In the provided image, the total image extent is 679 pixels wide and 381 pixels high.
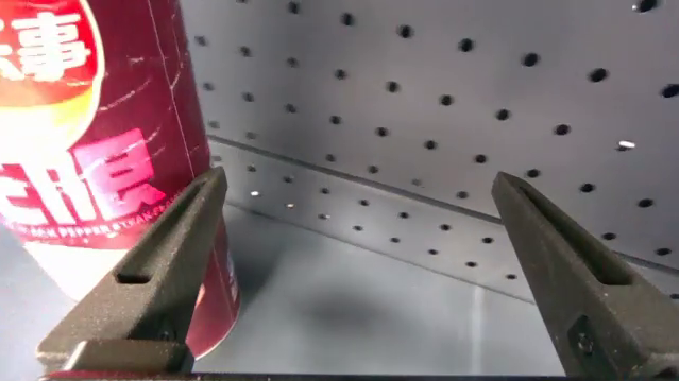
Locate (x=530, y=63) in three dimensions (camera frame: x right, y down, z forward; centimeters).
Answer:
(7.9, -5.3, 14.3)

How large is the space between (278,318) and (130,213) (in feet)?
0.436

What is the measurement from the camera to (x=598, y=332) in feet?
0.240

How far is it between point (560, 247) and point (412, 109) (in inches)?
4.17

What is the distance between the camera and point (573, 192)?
170 mm

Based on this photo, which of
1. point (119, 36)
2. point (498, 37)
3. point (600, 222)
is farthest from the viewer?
point (600, 222)

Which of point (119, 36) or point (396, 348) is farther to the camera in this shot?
point (396, 348)

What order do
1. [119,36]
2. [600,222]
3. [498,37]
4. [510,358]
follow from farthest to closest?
[510,358]
[600,222]
[498,37]
[119,36]

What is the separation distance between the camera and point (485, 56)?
14.8 cm

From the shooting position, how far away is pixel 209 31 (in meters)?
0.190

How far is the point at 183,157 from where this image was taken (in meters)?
0.118

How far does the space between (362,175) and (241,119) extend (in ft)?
0.283

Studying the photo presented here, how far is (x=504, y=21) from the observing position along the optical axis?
13.7 centimetres

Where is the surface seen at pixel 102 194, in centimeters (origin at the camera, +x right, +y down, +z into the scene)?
(-7.3, 0.1, 10.6)

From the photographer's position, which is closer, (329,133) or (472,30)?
(472,30)

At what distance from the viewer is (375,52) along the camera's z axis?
164mm

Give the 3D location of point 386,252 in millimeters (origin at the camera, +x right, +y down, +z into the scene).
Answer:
(33, 43, 246)

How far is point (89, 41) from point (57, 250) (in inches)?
2.93

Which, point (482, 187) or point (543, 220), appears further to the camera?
point (482, 187)

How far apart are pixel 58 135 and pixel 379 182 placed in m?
0.157

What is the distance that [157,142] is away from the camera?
0.107 m

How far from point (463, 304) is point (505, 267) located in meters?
0.038

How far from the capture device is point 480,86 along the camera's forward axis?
0.512 feet
